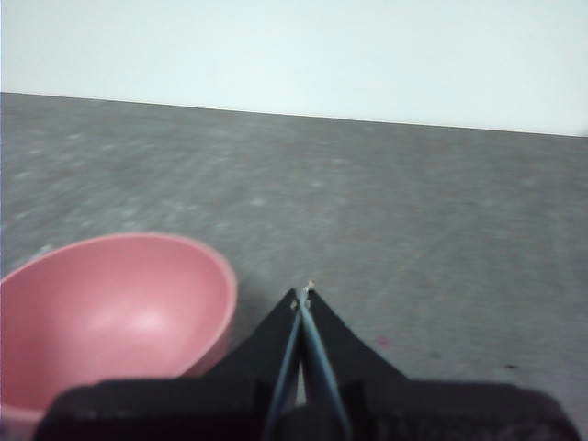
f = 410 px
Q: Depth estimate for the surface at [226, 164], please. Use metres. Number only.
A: 0.583
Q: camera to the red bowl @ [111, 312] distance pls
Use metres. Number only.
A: 0.310
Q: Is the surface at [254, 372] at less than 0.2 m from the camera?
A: Yes.
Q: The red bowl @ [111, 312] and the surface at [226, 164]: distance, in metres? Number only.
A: 0.312
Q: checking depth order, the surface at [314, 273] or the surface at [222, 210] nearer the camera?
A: surface at [314, 273]
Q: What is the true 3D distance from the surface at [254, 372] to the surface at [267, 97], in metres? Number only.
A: 0.742
